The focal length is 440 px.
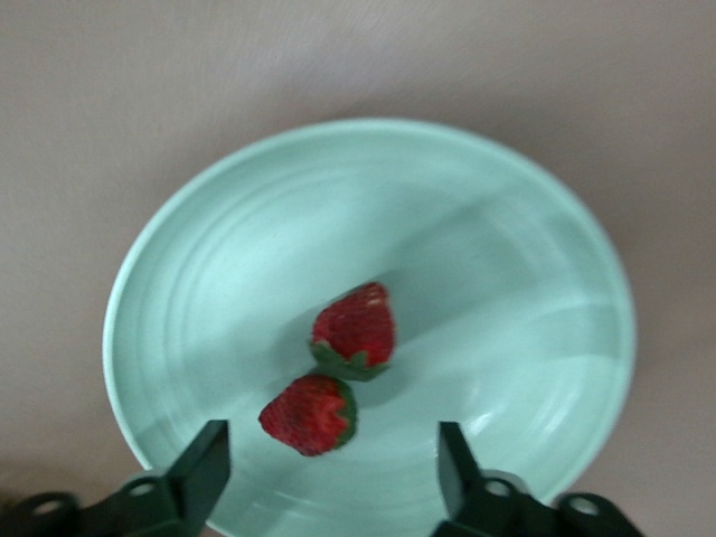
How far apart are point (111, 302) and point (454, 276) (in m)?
0.123

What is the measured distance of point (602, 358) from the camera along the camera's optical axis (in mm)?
168

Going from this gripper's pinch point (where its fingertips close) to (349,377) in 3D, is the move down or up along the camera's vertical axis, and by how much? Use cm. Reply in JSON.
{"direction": "up", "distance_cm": 2.4}

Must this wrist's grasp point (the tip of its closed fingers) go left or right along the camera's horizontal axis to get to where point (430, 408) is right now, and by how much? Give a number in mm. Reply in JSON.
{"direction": "right", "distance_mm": 41}

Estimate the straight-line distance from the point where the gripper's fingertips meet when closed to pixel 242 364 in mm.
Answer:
49

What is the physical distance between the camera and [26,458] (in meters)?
0.204

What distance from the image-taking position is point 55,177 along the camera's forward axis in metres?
0.156

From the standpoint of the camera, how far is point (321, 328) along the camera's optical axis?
0.155m

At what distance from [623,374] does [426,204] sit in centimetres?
10.1

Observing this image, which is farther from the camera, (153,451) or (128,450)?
(128,450)

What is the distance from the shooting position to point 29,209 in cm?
16.0

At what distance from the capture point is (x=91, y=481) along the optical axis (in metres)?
0.211

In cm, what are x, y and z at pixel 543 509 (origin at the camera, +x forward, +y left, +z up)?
(10.9, -4.6, -6.0)

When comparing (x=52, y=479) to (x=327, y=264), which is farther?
(x=52, y=479)

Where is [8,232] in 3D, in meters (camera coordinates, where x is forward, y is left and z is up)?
(0.163, 0.134, 0.016)

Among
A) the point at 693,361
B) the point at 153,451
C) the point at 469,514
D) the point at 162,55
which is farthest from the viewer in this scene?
the point at 693,361

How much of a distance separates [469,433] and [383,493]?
52 millimetres

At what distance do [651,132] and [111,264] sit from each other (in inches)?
8.25

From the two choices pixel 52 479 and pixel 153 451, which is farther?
pixel 52 479

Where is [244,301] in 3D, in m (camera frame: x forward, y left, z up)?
(0.170, 0.046, -0.011)

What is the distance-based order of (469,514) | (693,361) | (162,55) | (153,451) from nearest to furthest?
(469,514) → (162,55) → (153,451) → (693,361)

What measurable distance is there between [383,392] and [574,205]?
0.106m

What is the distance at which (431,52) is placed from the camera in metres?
0.144

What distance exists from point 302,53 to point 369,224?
0.203 feet

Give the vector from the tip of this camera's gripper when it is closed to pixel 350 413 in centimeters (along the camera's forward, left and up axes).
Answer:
(0.7, -0.6, 0.7)

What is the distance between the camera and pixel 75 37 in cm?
13.9

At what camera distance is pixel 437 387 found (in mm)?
188
